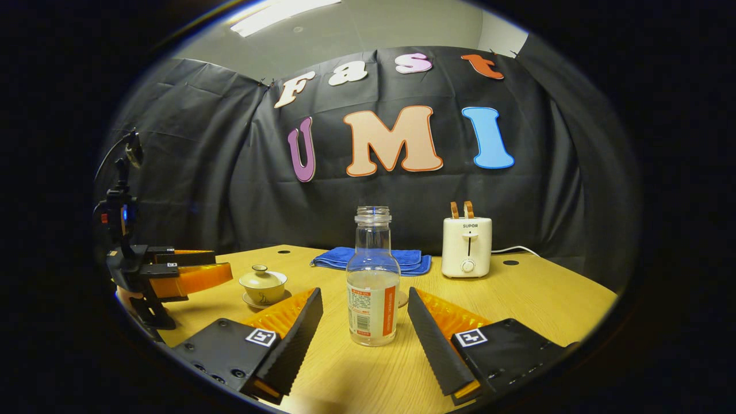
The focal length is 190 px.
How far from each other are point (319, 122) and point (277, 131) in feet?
0.953

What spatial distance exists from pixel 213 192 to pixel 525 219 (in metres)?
1.403

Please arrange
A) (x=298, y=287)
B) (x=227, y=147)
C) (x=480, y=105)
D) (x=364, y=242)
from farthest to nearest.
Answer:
(x=227, y=147) > (x=480, y=105) > (x=298, y=287) > (x=364, y=242)

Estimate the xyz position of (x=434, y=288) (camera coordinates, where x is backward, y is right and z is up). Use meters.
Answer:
(-0.351, 0.145, -0.190)

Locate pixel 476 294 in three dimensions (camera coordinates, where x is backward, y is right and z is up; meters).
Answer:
(-0.290, 0.219, -0.188)

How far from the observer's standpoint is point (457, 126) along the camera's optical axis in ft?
1.825

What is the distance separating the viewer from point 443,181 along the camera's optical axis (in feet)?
1.955

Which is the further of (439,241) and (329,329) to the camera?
(439,241)

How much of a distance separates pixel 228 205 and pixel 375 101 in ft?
3.113

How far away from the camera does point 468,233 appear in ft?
1.221

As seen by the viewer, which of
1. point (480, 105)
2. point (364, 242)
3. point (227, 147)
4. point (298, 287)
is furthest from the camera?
point (227, 147)

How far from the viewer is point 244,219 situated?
0.825 meters

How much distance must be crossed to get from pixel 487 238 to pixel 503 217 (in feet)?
0.875

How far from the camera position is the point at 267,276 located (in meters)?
0.263

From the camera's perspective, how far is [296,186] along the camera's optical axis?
2.653 feet

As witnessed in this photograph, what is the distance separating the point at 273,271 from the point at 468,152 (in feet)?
2.567

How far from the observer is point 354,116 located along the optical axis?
0.696 meters

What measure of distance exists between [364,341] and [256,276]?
8.17 inches

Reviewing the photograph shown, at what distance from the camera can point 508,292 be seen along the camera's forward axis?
10.16 inches

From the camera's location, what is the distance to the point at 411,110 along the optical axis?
611 millimetres

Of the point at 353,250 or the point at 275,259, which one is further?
the point at 353,250

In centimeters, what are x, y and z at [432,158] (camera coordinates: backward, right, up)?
(-60.0, 22.7, 21.5)

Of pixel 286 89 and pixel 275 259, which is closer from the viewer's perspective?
pixel 275 259
